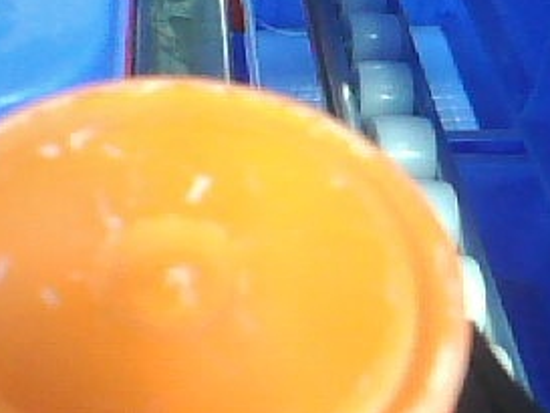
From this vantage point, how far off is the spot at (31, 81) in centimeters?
Close to 12.2 centimeters.
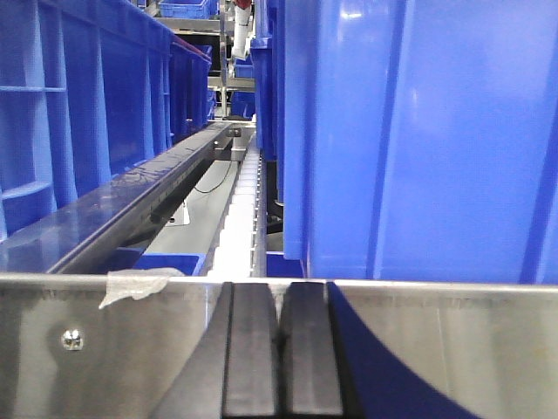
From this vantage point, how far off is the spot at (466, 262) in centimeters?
Close to 20.2 centimeters.
